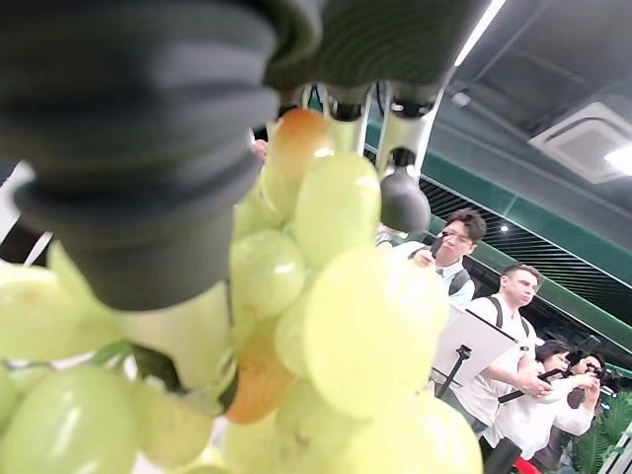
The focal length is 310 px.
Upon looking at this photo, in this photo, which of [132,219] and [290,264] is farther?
[290,264]

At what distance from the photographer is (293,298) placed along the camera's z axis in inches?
3.82

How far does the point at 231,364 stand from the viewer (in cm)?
7.8

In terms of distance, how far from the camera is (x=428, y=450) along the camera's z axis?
0.078m

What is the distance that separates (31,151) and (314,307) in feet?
0.218

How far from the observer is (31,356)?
0.250 feet

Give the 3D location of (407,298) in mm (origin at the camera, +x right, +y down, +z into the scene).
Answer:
(29, 13, 85)

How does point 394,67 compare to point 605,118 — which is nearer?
point 394,67

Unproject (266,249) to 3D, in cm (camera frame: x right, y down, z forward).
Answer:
(-1.1, -0.1, 9.6)

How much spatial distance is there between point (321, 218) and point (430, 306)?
4.0 cm

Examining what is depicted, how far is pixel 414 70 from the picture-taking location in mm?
90

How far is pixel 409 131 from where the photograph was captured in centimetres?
12.4

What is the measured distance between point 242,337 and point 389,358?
45mm

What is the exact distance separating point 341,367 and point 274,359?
0.024 meters

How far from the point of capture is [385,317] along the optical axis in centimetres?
8.2

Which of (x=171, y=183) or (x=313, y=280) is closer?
(x=171, y=183)

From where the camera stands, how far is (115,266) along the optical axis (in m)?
0.051

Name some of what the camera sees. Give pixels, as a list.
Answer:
- grapes [326, 297]
